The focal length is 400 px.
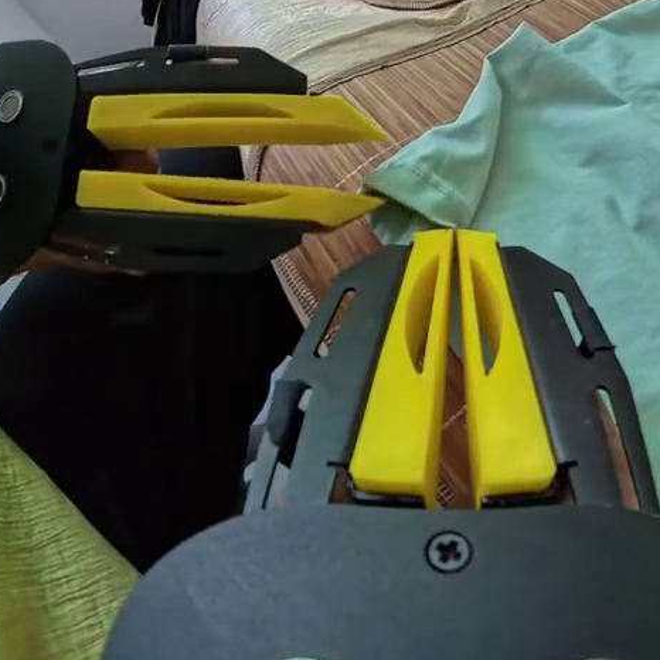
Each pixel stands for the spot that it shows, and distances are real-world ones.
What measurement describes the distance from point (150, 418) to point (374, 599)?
26.1 centimetres

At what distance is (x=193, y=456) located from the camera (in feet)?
0.97

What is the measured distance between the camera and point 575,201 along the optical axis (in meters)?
0.18

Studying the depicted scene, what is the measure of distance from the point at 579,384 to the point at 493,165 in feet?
0.56

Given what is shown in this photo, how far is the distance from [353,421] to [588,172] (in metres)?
0.20

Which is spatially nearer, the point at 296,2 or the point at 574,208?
the point at 574,208

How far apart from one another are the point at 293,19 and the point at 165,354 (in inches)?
11.65

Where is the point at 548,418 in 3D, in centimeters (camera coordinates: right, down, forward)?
(3.8, 1.7, 6.4)

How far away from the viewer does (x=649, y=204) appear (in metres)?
0.15

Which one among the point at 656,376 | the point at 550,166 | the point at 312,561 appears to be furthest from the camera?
the point at 550,166

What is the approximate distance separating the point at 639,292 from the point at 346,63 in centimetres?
25.9

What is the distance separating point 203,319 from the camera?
296 mm

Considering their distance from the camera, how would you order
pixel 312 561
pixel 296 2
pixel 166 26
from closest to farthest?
pixel 312 561 < pixel 296 2 < pixel 166 26

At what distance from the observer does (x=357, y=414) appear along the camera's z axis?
2.96 inches

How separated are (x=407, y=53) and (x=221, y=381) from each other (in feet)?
0.95

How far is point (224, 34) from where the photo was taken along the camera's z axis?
34.6 centimetres

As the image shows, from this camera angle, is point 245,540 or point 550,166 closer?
point 245,540

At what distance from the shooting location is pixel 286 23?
29.1 cm

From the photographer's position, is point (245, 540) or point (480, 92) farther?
point (480, 92)

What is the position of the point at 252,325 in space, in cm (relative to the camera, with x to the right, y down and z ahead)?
(-6.3, -0.3, 32.9)

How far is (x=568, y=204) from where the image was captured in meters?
0.18

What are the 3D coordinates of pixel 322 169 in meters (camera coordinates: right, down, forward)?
(-0.008, -0.100, 0.241)

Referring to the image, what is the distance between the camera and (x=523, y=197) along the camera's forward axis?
0.619ft
